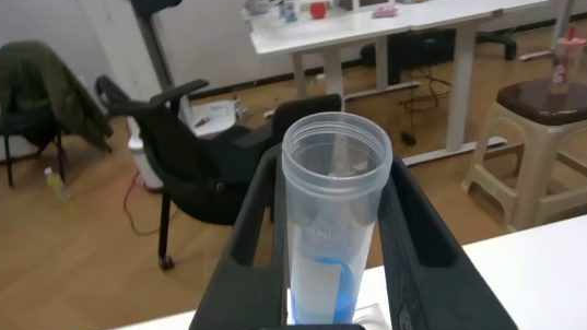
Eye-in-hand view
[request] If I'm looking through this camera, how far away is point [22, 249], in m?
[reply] About 1.703 meters
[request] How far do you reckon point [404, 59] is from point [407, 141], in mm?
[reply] About 1232 millimeters
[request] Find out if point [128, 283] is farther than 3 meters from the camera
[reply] No
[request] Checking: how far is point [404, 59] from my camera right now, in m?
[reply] About 2.906 meters
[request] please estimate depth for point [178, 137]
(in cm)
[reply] About 84.7 centimeters
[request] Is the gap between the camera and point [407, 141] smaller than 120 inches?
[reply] Yes
